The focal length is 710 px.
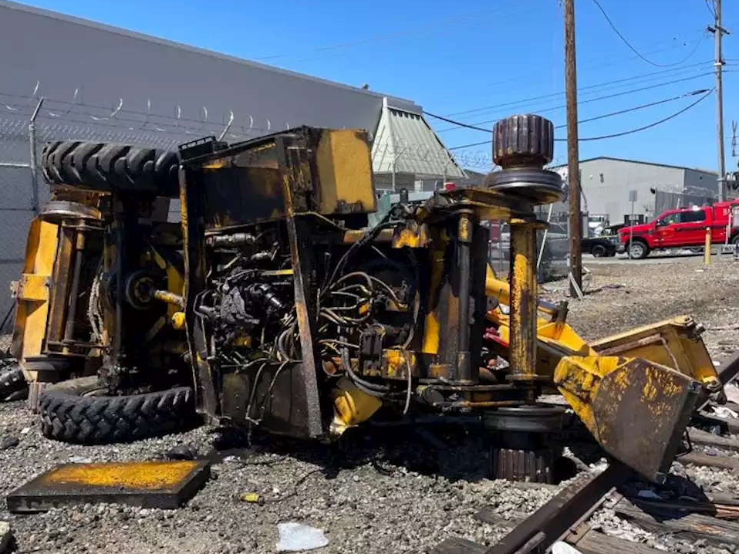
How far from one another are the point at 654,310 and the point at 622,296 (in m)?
2.88

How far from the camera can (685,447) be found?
472 centimetres

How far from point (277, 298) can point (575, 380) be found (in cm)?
194

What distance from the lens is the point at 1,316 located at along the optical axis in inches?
432

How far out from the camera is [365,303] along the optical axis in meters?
4.44

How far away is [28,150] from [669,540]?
480 inches

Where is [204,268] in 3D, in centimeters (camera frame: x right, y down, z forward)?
(-118, -6, 519)

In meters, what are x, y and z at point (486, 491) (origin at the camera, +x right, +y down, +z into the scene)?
(0.68, 1.24, 4.08)

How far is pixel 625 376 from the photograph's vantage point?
12.5 feet

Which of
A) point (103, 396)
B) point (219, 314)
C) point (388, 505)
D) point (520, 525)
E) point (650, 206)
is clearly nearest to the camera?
point (520, 525)

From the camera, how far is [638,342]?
467 centimetres

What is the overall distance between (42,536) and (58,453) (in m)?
1.54

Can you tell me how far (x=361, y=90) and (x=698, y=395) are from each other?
20059mm

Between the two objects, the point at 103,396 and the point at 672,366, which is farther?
the point at 103,396

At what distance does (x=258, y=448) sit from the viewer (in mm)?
5158

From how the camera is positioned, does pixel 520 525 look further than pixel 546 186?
No

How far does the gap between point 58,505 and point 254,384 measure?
4.31ft

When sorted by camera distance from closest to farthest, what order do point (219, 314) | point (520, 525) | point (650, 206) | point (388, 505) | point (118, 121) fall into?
1. point (520, 525)
2. point (388, 505)
3. point (219, 314)
4. point (118, 121)
5. point (650, 206)

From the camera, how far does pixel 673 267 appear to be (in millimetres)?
23757

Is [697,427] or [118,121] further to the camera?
[118,121]

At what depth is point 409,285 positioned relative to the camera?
14.3 ft

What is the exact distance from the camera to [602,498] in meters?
3.77

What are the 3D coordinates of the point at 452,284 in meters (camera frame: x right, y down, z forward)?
(0.49, 0.04, 4.21)
